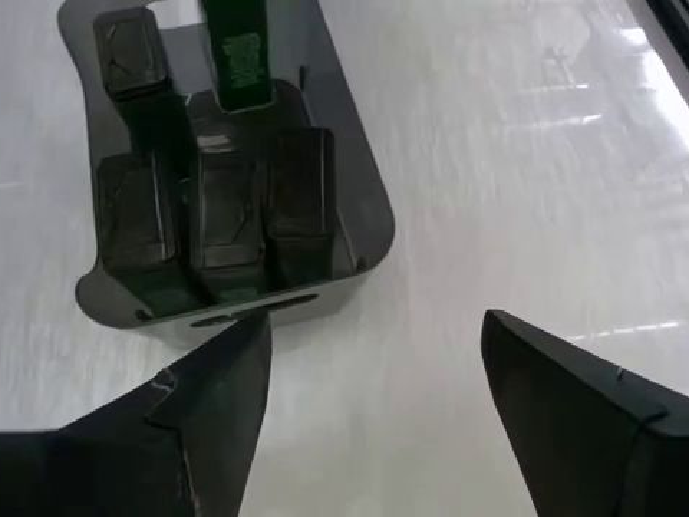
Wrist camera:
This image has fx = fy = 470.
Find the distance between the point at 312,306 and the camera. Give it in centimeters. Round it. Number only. 24
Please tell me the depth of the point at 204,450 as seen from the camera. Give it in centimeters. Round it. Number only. 6
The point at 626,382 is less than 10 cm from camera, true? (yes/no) yes
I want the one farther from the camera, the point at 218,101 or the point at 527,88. point at 527,88
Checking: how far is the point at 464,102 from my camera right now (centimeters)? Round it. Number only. 35
